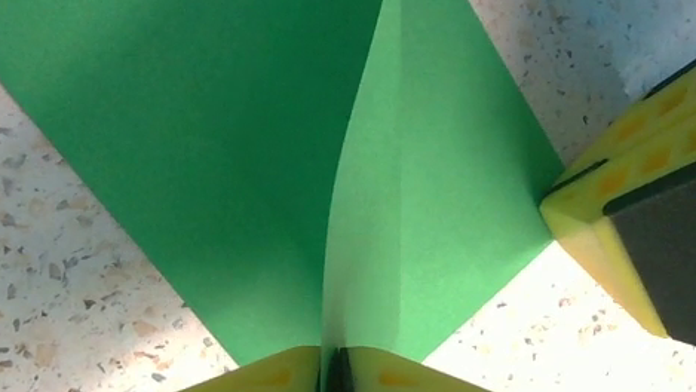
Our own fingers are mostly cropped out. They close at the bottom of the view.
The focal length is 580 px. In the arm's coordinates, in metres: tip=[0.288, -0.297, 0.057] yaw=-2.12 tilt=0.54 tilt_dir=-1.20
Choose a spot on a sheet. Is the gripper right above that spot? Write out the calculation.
Sheet: pixel (180, 28)
Going straight down, the gripper lands at: (271, 299)
Offset right in the picture ≈ -0.020 m
Offset up in the picture ≈ 0.062 m
Picture right, in the arm's axes = (cos(yaw), sin(yaw)) = (cos(-2.12), sin(-2.12)) = (-0.522, -0.853)
Picture up, in the arm's axes = (-sin(yaw), cos(yaw)) = (0.853, -0.522)
Move = offset right × picture right + offset up × picture up = -0.020 × (-0.522, -0.853) + 0.062 × (0.853, -0.522) = (0.063, -0.015) m
New position = tip + move = (0.288, -0.297) + (0.063, -0.015) = (0.351, -0.312) m
Distance to move = √(0.063² + (-0.015)²) = 0.065 m
Lined up (within 0.02 m)? 0.065 ≥ 0.02, so no
